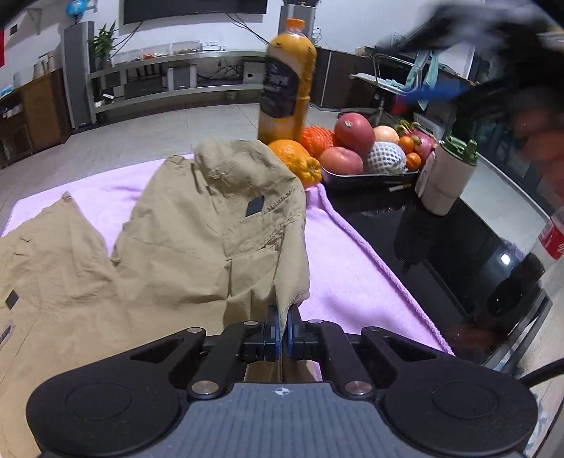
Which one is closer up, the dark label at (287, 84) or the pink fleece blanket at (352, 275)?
The pink fleece blanket.
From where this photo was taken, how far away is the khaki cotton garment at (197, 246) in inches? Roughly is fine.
11 in.
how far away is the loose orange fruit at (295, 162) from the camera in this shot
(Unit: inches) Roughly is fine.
15 in.
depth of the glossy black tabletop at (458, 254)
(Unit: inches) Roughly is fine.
14 in.
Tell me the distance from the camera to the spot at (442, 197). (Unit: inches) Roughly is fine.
16 in.
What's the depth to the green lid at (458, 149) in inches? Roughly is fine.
14 in.
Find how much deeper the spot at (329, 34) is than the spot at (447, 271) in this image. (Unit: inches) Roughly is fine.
60 in.
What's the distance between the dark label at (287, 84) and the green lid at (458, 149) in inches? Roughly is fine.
12 in.
